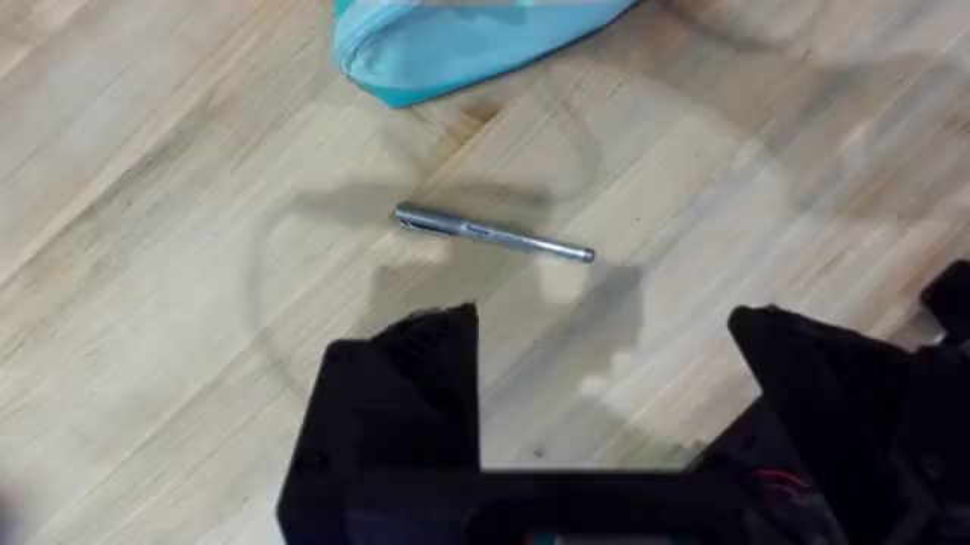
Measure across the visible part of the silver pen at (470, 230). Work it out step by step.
Real span ≈ 14.2 cm
Edges: (394, 211), (591, 262)
Span in pixels = sqrt((591 - 394)^2 + (262 - 211)^2) = 203 px
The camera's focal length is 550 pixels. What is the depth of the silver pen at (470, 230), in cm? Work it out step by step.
Distance from the camera = focal length * real span / span in pixels = 550 * 14.2 / 203 = 38.5 cm
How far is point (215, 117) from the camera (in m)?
0.366
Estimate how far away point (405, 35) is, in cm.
30.7
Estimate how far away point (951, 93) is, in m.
0.413
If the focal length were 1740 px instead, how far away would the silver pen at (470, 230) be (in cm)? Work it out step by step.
Distance from the camera = focal length * real span / span in pixels = 1740 * 14.2 / 203 = 121.7 cm
